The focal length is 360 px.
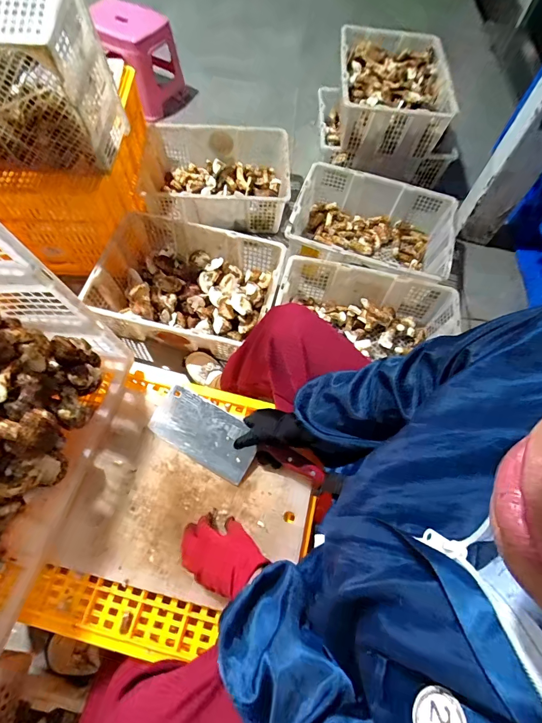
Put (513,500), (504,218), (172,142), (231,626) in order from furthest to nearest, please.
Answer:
(172,142), (504,218), (231,626), (513,500)

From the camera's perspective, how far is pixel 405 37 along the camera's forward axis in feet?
3.40

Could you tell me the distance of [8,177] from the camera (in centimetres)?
86.8

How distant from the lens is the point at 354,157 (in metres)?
1.19

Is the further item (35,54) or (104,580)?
(35,54)

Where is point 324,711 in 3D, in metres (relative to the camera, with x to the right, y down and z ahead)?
(0.048, 0.314, 0.327)

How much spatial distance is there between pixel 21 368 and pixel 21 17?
1.995 feet

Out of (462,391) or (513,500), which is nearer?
(513,500)

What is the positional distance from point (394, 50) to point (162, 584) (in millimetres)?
1470

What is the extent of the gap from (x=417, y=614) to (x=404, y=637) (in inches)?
0.65

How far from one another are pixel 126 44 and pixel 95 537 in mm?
1447

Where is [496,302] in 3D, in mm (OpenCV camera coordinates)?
(731, -192, 1182)

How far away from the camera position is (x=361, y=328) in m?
1.03

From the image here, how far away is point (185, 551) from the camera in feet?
1.63

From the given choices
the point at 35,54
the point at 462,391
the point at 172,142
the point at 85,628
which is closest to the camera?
the point at 462,391

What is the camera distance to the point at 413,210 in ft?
3.79

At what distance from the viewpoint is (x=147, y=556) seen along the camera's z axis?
0.55 metres

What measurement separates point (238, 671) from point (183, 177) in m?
1.32

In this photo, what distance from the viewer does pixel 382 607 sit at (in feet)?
0.79

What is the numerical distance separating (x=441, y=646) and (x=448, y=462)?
107 millimetres

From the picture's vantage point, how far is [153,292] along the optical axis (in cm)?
101.8

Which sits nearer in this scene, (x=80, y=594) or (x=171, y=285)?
(x=80, y=594)

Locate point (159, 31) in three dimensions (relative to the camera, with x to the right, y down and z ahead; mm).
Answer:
(-384, -1139, 1258)
